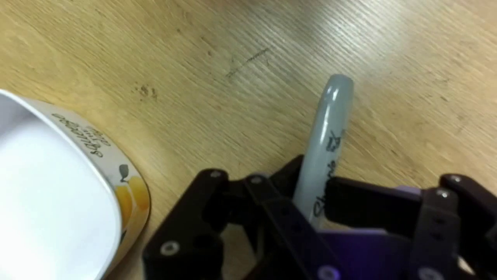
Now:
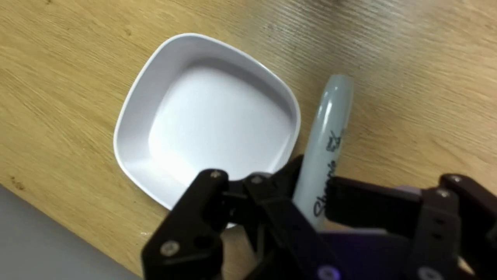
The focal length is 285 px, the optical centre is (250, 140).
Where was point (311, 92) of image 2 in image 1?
[178, 182]
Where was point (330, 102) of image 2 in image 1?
moved
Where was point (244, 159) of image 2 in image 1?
[79, 247]
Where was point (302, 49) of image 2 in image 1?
[177, 127]
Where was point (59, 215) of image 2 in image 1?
out of view
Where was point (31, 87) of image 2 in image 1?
out of view
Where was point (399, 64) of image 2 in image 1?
hidden
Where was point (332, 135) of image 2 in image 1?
moved
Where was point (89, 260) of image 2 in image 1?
out of view
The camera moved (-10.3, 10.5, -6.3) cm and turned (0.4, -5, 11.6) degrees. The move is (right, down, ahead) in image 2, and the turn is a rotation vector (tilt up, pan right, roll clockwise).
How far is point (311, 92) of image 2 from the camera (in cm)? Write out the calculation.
In image 1: (178, 182)
Lens distortion: small
Corrected for the turn = (178, 182) rotated by (-0.4, 5, -11.6) degrees = (214, 194)
Disparity in y = 194 − 92 = 102 px
Pixels from centre = 194 − 140 = 54 px
Depth = (focal length × move down − pixels from centre × move ahead) / disparity = (285 × 10.5 − 54 × (-6.3)) / 102 = (2992.5 − (-340.2)) / 102 = 3332.7 / 102 = 32.7 cm
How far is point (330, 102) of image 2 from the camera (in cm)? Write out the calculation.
In image 1: it moved, so can't triangulate
Depth ≈ 14.3 cm
